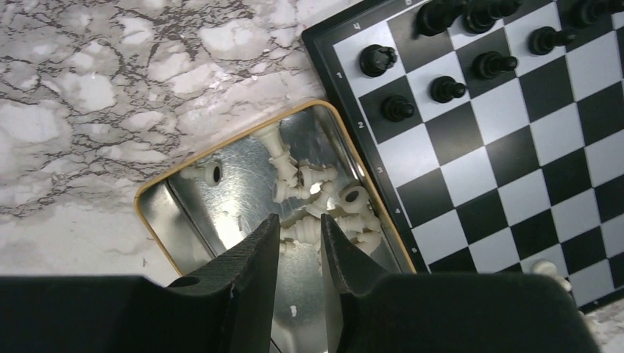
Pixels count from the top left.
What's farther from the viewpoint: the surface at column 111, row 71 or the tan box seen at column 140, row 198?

The surface at column 111, row 71.

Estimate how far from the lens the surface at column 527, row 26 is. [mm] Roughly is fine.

184 mm.

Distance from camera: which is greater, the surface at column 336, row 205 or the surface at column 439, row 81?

The surface at column 336, row 205.

